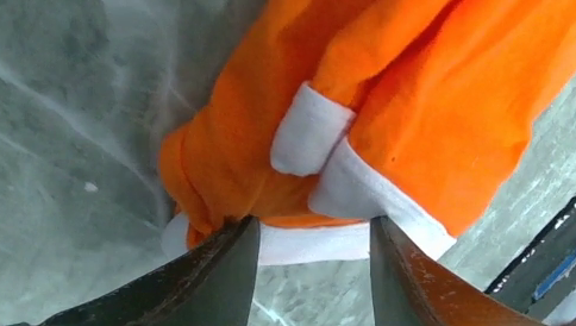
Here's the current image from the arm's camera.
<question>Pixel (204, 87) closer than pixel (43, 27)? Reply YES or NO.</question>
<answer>NO</answer>
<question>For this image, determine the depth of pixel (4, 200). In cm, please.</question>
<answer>approximately 11.5cm</answer>
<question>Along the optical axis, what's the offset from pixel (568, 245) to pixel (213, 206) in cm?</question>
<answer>approximately -18.4cm</answer>
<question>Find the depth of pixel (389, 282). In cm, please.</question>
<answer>approximately 9.0cm</answer>
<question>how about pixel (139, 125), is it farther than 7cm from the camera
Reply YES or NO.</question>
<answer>YES</answer>
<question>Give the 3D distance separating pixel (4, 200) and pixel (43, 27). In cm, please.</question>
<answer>approximately 4.0cm</answer>
